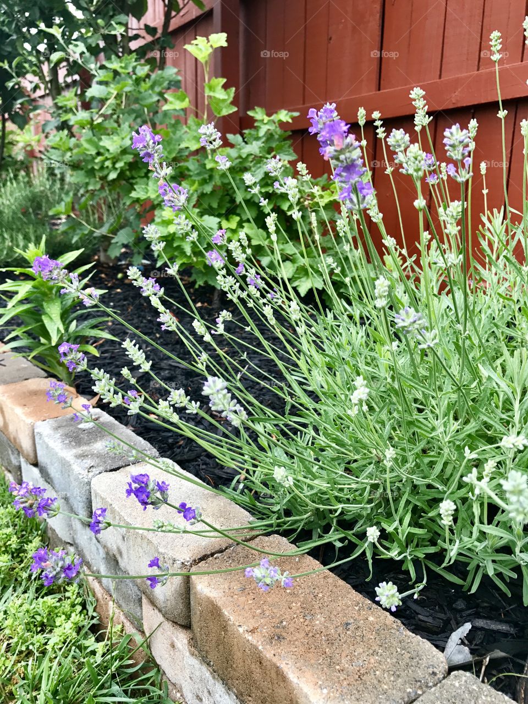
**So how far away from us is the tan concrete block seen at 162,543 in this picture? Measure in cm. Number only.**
99.3

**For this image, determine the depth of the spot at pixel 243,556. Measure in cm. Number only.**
97.1

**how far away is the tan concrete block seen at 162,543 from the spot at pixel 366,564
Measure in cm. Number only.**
27.0

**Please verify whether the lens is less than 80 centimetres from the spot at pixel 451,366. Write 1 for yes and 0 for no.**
0

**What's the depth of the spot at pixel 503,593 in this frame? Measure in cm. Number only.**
95.5

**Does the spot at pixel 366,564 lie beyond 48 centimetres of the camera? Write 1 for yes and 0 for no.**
1

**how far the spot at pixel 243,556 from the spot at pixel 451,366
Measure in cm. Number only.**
36.7

